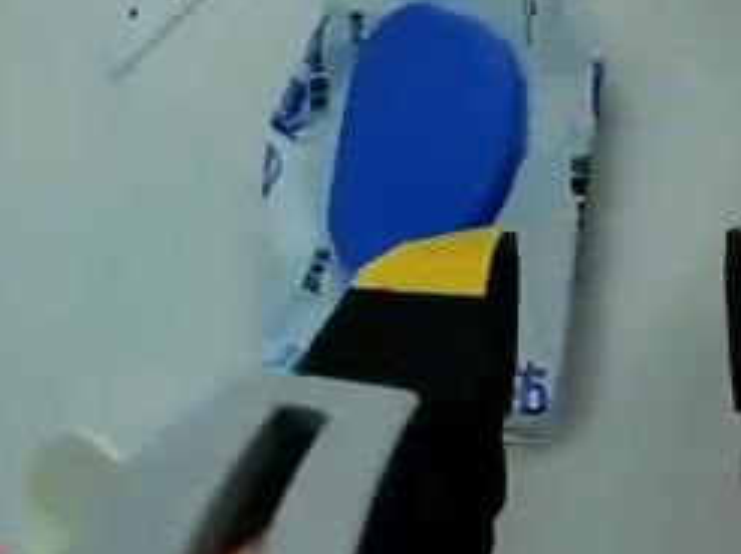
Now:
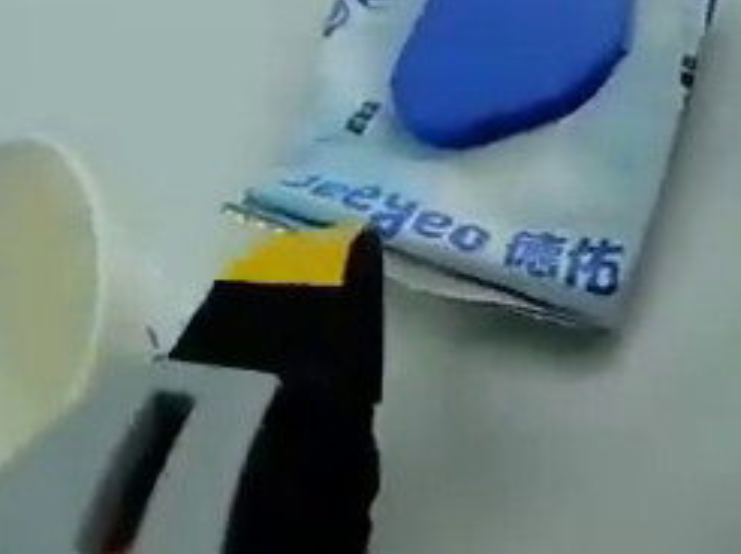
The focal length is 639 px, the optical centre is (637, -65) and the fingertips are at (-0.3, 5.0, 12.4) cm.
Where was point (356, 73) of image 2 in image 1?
[302, 220]
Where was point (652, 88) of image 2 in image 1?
[549, 203]
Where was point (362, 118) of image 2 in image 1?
[316, 272]
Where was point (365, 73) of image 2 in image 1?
[309, 218]
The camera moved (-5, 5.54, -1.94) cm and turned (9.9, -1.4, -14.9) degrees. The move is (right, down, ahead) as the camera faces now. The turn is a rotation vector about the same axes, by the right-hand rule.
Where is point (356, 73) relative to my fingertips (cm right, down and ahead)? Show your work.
In image 1: (302, 220)
Lens distortion: too large to triangulate
Depth ≈ 19.2 cm
Right of the camera ≈ -9.2 cm
Down from the camera ≈ 4.5 cm
From the fingertips = (right, down, depth) - fingertips = (-9.2, 4.5, 19.2) - (-0.3, 5.0, 12.4) = (-8.9, -0.5, 6.8) cm
Between the fingers? no
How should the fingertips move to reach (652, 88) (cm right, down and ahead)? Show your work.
In image 1: (549, 203)
Lens distortion: noticeable, but triangulation still works here
With the camera's turn undone = (549, 203) rotated by (-9.9, 1.4, 14.9) degrees = (471, 308)
Disparity in y = 308 - 88 = 220 px
Pixels from centre = 308 - (-65) = 373 px
Depth = (focal length × move down - pixels from centre × move ahead) / disparity = (639 × 5.54 - 373 × (-1.94)) / 220 = (3540.06 - (-723.62)) / 220 = 4263.68 / 220 = 19.4 cm
Right of the camera = (x - centre x) × depth / focal length = (652 - 637) × 19.4 / 639 = 0.5 cm
Down from the camera = (y - centre y) × depth / focal length = (88 - (-65)) × 19.4 / 639 = 4.6 cm
From the fingertips = (right, down, depth) - fingertips = (0.5, 4.6, 19.4) - (-0.3, 5.0, 12.4) = (0.8, -0.4, 7.0) cm
Between the fingers? no
